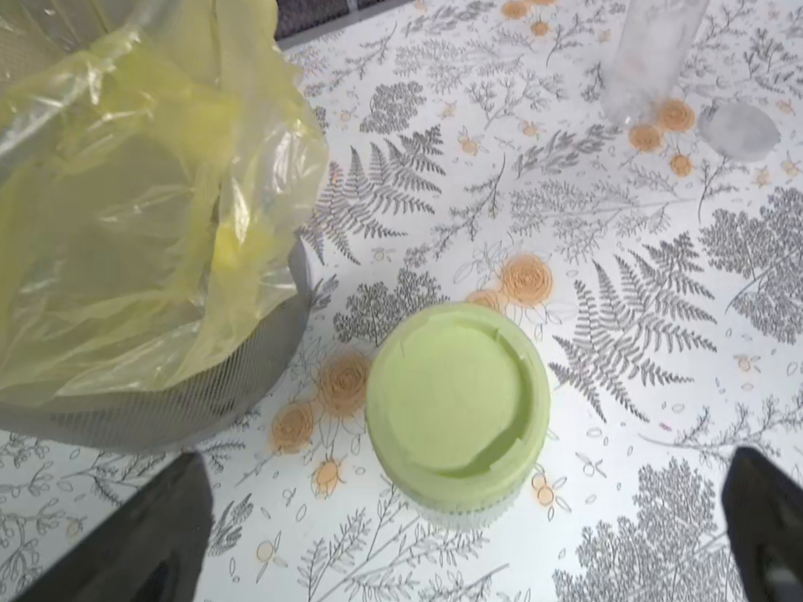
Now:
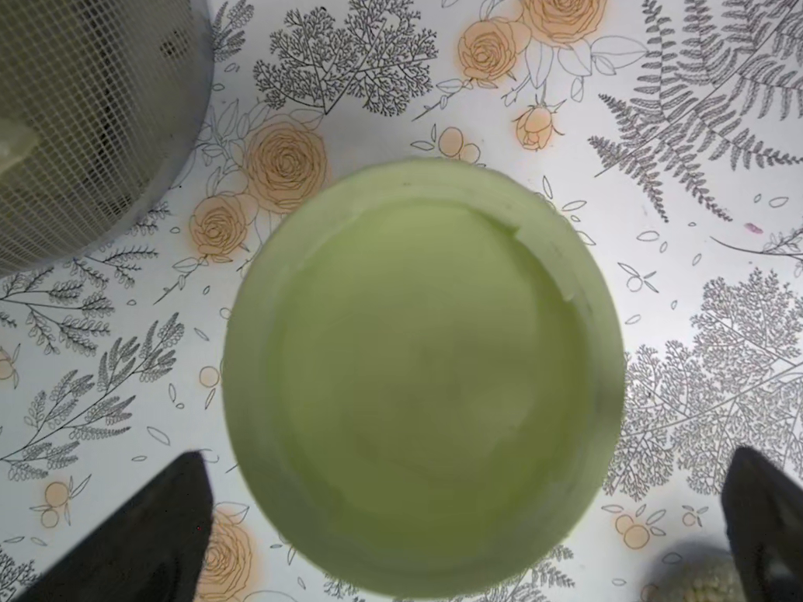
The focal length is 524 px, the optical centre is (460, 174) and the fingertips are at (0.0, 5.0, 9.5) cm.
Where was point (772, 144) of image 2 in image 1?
[666, 368]
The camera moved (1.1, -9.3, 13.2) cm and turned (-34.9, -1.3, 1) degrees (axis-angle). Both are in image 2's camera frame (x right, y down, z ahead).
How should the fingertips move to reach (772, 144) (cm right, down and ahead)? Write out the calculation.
In image 1: (666, 368)
Lens distortion: small, but non-square pixels can throw off triangulation
Depth ≈ 23.6 cm
Right of the camera = (x - centre x) · depth / focal length = (772 - 460) · 23.6 / 524 = 14.1 cm
Down from the camera = (y - centre y) · depth / focal length = (144 - 174) · 23.6 / 524 = -1.4 cm
Offset = (right, down, depth) - fingertips = (14.1, -1.4, 23.6) - (0.0, 5.0, 9.5) = (14.1, -6.4, 14.1) cm
If I closed now, would that point be between the fingertips? no
